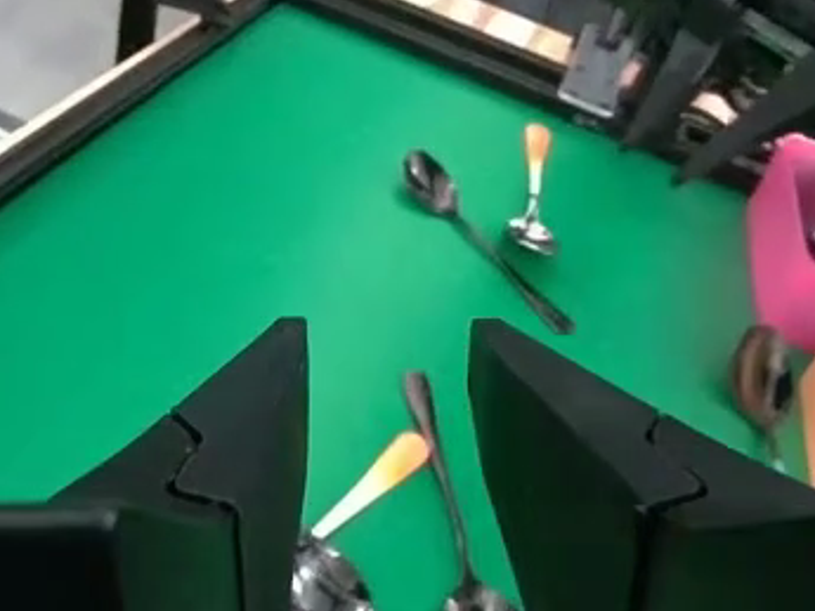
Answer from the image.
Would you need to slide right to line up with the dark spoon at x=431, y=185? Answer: Yes.
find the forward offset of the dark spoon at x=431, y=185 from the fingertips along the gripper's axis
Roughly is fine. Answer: About 43 cm.
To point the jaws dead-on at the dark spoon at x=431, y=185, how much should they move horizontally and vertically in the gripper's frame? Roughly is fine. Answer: 7 cm to the right / 11 cm down.
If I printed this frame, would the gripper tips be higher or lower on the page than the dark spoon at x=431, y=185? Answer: Lower.
